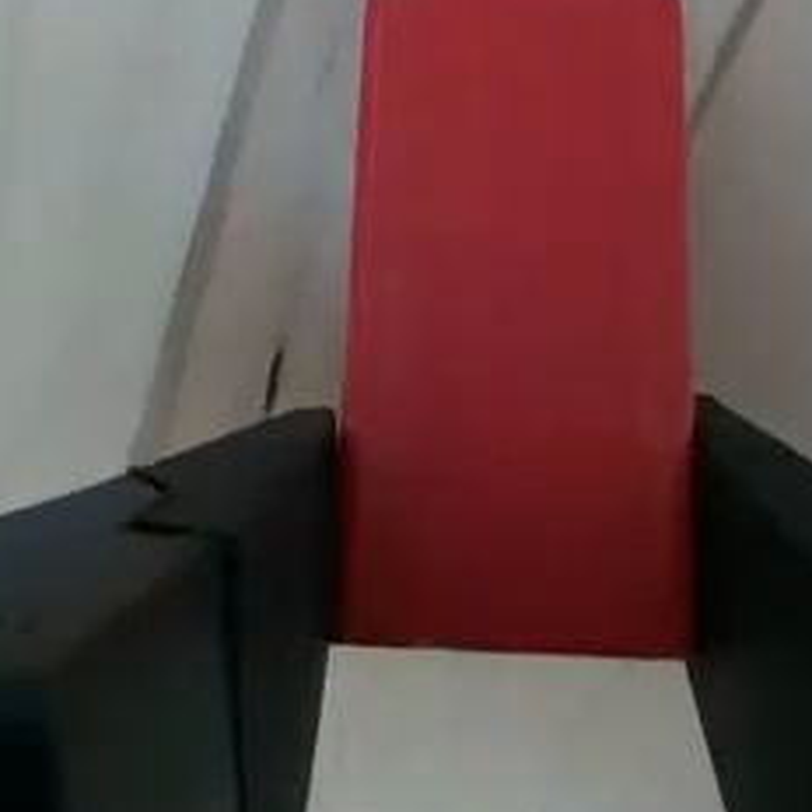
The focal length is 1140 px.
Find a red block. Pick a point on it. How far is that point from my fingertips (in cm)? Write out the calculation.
Where the fingertips would meet: at (495, 464), depth ≈ 11.0 cm
Red block: at (523, 152), depth ≈ 10.0 cm
Forward = object depth - fingertip depth = 10.0 - 11.0 = -1.0 cm
Right of the fingertips ≈ 0.2 cm
Down from the fingertips ≈ -2.9 cm
Distance = sqrt(forward^2 + right^2 + down^2) = sqrt((-1.0)^2 + 0.2^2 + (-2.9)^2) = 3.1 cm
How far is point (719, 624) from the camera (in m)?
0.09
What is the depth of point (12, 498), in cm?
11.9
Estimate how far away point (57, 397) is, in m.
0.12
